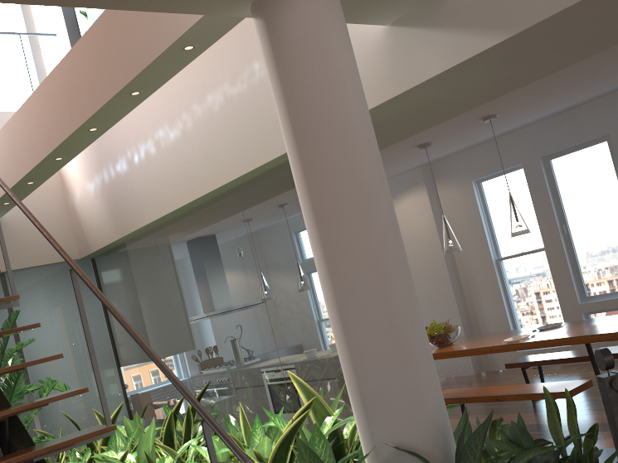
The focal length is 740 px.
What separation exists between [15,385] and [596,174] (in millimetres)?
6030

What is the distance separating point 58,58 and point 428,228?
4.78 m

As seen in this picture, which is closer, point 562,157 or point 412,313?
point 412,313

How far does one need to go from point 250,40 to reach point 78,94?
3.21 feet

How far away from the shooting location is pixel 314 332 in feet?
13.9

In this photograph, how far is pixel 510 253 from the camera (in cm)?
875

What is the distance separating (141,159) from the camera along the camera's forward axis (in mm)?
5212

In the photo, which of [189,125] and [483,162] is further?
[483,162]

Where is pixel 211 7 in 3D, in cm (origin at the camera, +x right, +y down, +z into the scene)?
(-35, -80, 264)

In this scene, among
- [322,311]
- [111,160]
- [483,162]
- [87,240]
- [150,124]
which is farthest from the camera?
[483,162]

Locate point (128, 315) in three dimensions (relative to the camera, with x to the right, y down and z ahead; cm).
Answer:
(-148, 70, 608)

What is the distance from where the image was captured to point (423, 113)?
3.84 metres

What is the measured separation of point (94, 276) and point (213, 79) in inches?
108

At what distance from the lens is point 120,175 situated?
5491 millimetres

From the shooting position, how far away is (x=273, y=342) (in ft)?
15.0

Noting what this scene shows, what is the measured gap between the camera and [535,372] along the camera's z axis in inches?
325

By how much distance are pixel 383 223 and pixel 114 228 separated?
362 centimetres

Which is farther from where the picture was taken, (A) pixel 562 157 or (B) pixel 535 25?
(A) pixel 562 157

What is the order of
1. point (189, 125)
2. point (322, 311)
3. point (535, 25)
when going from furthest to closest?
point (189, 125), point (322, 311), point (535, 25)

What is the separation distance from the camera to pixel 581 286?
8032mm

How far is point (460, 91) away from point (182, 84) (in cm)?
190

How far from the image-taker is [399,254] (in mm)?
2567

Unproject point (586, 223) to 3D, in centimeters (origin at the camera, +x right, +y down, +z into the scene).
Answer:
(300, -9, 790)
